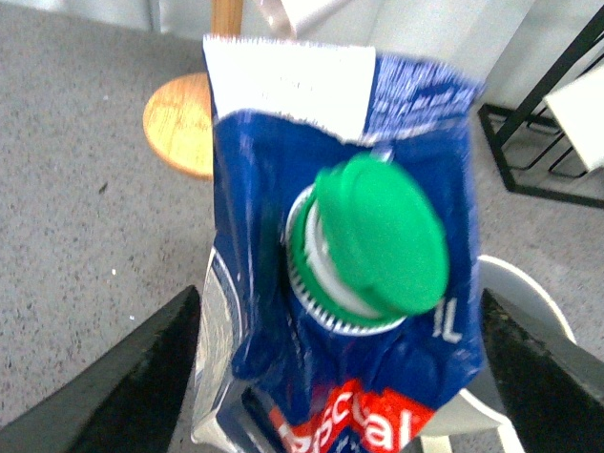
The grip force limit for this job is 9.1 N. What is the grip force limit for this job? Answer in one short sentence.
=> The grip force limit is 9.1 N.
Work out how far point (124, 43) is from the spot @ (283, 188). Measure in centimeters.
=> 41.1 centimetres
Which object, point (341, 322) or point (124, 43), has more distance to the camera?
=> Point (124, 43), by depth.
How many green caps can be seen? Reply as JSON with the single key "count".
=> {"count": 1}
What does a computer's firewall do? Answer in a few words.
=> Blocks unwanted network traffic
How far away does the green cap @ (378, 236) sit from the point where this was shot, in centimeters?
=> Around 6.0 centimetres.
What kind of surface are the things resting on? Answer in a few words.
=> A grey speckled countertop
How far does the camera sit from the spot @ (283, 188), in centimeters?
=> That's 7.2 centimetres.
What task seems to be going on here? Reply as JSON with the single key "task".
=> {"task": "gripping or picking up a blue and white package"}
